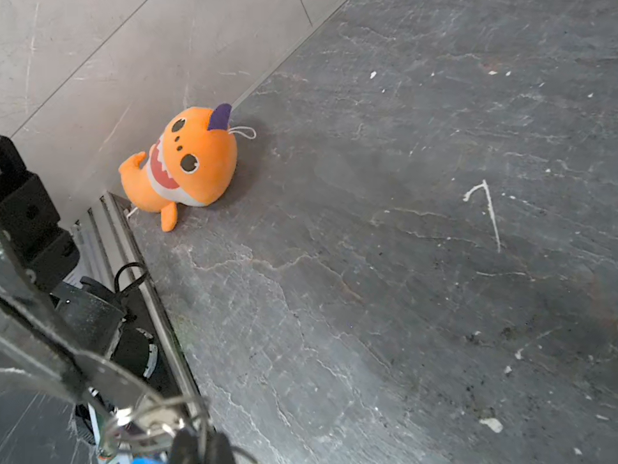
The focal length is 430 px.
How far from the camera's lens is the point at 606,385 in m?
0.343

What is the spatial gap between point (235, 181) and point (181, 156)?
0.092 meters

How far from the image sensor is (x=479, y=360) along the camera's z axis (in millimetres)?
372

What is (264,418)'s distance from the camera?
404mm

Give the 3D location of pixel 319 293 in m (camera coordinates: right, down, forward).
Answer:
(0.005, 0.056, 0.446)

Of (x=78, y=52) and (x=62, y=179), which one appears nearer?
(x=78, y=52)

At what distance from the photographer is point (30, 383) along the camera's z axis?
0.395 feet

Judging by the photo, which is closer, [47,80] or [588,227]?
[588,227]

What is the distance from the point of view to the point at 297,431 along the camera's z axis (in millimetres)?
390

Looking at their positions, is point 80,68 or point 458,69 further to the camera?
point 80,68

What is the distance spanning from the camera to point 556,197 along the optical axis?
0.413 m

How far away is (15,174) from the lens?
16.4cm

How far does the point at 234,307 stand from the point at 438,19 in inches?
16.19

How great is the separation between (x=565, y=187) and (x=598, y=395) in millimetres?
154

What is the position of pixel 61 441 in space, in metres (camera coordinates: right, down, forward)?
(-0.291, 0.234, 0.467)

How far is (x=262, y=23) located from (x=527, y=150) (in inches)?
17.45

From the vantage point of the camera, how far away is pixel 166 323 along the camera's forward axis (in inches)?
19.75
